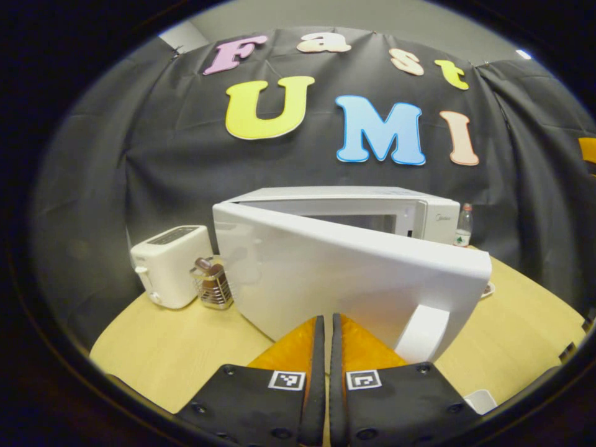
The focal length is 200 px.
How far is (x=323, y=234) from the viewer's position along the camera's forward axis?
0.150 metres

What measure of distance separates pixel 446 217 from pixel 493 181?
0.777m

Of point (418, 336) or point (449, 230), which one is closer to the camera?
point (418, 336)

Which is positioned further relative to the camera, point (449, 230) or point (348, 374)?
point (449, 230)

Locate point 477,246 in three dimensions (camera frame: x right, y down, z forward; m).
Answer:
(0.827, 0.122, 0.635)

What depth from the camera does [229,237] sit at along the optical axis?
277 mm

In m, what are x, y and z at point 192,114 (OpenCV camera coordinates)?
(-0.454, -0.497, 0.610)

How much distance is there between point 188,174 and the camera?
2.124 ft

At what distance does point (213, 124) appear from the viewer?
61.7cm

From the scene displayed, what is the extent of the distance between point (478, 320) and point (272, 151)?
0.807m

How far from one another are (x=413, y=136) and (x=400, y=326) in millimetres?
778

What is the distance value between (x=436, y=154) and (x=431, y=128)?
136 mm

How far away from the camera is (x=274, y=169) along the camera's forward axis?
65.1 centimetres

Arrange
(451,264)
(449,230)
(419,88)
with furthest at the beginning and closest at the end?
(419,88)
(449,230)
(451,264)

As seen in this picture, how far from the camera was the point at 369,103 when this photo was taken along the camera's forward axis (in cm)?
59.1

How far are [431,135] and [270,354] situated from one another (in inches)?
35.43

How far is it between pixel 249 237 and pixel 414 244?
177 millimetres

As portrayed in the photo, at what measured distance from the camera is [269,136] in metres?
0.625

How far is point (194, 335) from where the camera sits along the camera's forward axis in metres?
0.310

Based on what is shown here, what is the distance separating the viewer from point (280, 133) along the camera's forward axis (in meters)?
0.624

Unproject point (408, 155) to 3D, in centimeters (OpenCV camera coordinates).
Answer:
(40.6, -29.7, 62.1)

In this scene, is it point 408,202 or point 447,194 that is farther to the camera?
point 447,194

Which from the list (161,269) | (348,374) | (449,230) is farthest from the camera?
(161,269)
